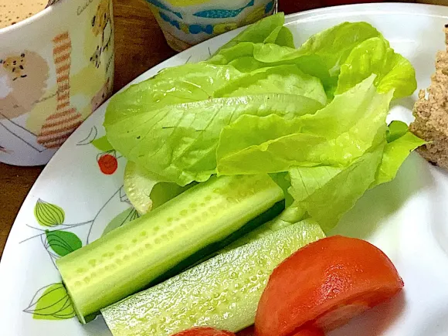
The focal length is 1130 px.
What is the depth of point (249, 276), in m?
0.402
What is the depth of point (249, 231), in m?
0.418
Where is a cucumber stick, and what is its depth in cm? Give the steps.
Position in the image: (164, 239)
Endpoints: (67, 292), (274, 182)
Span in pixels = sqrt((274 - 67)^2 + (292 - 182)^2) = 234 px
Real span: about 8.4 cm
Distance from the camera = focal length * real span / span in pixels = 1130 * 8.4 / 234 = 40.6 cm
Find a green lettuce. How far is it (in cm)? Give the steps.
Position in the image: (276, 117)
Endpoints: (104, 124), (415, 87)
Span in pixels = sqrt((415 - 104)^2 + (124 - 87)^2) = 313 px
Real span: about 11.8 cm
Distance from the camera = focal length * real span / span in pixels = 1130 * 11.8 / 313 = 42.6 cm
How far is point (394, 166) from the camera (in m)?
0.423
